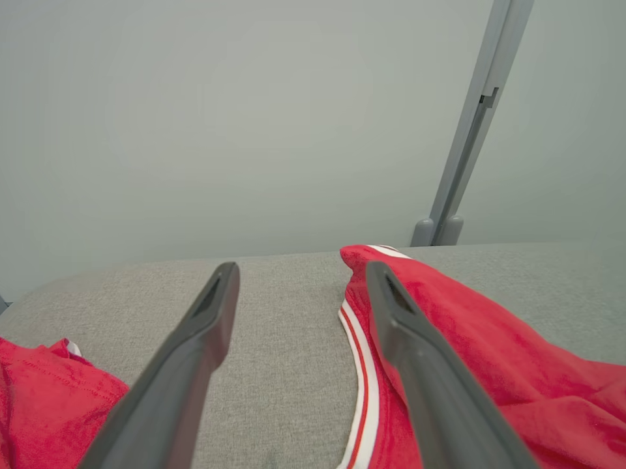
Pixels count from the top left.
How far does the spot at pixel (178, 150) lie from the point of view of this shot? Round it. 53 cm
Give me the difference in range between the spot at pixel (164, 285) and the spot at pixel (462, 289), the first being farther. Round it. 9 cm
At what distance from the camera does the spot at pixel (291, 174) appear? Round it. 58 cm
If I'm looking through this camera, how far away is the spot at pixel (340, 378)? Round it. 24 cm
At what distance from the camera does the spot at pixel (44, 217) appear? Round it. 55 cm
